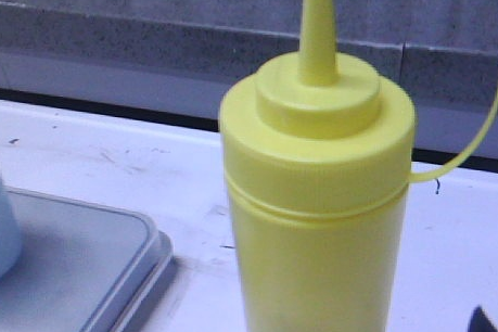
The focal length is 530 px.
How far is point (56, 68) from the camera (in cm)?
47.2
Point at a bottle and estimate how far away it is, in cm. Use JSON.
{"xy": [317, 130], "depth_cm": 15.3}
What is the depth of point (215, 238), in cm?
36.4
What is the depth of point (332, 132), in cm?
15.4
